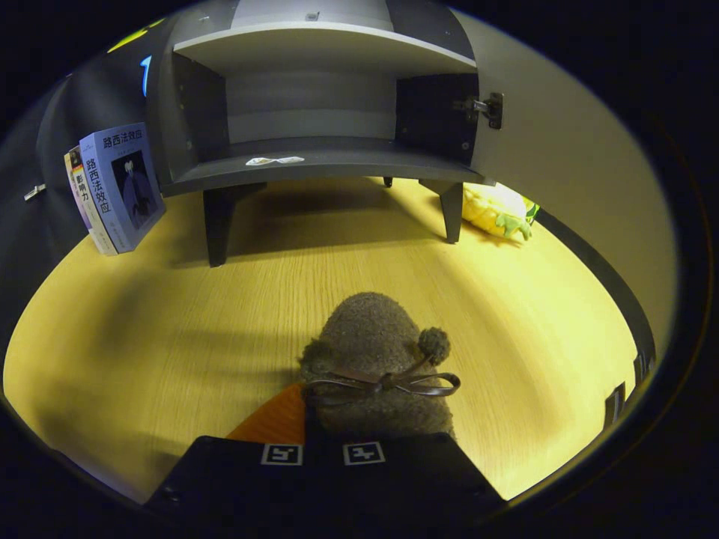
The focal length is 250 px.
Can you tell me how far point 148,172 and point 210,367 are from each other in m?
0.419

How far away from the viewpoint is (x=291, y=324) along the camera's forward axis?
0.656 feet

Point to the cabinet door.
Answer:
(557, 165)

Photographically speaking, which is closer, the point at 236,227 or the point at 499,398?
the point at 499,398

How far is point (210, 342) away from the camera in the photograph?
17.0cm

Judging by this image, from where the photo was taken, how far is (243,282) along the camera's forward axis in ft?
0.763

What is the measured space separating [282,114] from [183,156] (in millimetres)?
264

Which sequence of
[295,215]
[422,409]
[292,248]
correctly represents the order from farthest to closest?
1. [295,215]
2. [292,248]
3. [422,409]

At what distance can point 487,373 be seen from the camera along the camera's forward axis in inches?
6.91

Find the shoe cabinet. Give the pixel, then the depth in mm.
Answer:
(317,111), 366 mm

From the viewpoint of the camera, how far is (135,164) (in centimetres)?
24.0

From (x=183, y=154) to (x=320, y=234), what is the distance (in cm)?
20.6

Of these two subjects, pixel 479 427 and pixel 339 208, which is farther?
pixel 339 208

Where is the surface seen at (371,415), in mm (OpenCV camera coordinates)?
(8, 72, 89)

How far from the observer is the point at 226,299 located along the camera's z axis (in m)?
0.212

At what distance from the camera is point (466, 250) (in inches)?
13.16

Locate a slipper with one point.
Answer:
[376, 352]

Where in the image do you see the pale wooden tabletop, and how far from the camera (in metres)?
(138, 329), 0.159 metres

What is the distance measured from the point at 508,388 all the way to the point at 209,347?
0.262 metres

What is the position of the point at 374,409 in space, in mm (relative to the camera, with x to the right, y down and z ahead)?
(9, 71, 93)

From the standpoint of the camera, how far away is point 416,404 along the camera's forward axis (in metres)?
0.095
